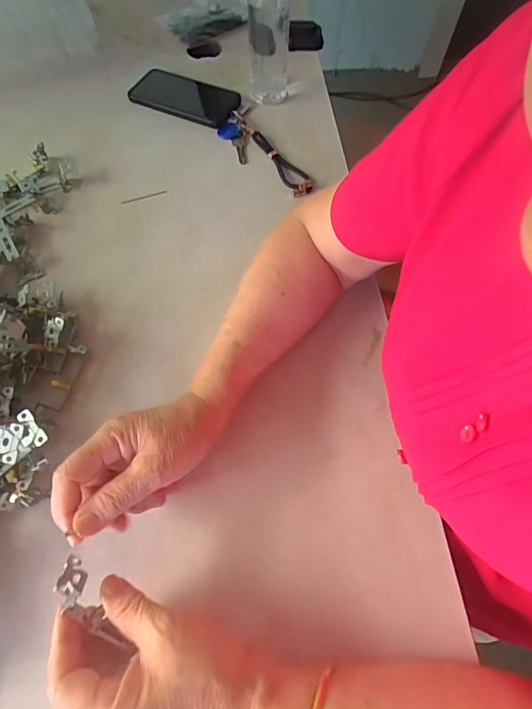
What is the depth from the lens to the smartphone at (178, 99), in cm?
60.7
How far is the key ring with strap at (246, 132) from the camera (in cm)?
56.0
